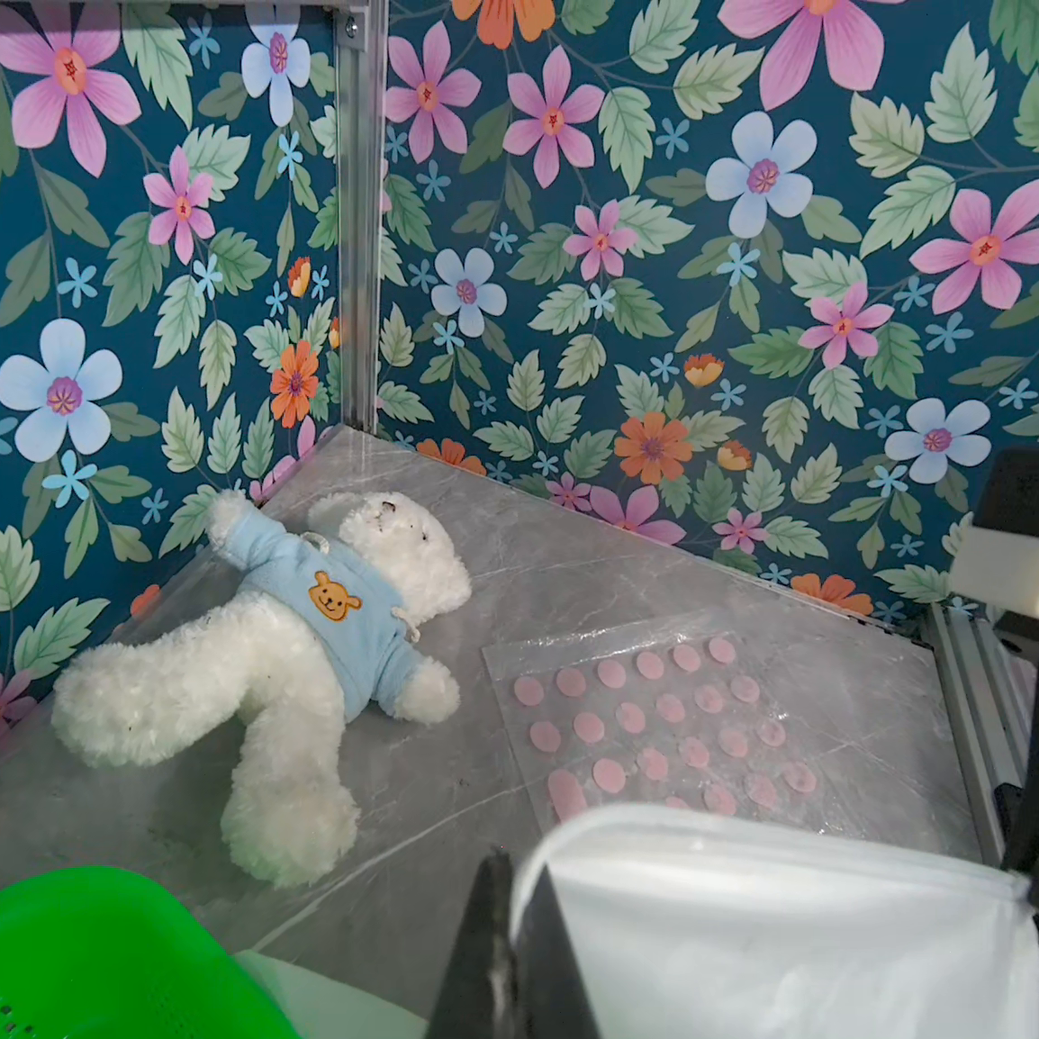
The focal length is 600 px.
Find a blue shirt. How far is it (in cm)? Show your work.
Pixel: (330, 587)
Endpoints: (253, 512), (401, 690)
Size in the image = √((401 - 253)² + (690 - 512)²) = 231 px
Actual size ≈ 16.5 cm
Distance = focal length · actual size / size in the image = 600 · 16.5 / 231 = 42.9 cm
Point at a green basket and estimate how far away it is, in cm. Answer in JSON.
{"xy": [73, 980], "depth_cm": 30.2}
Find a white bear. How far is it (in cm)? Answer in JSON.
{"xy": [301, 646], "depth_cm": 41.7}
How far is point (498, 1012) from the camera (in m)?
0.065
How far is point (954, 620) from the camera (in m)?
0.682
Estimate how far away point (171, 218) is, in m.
0.438
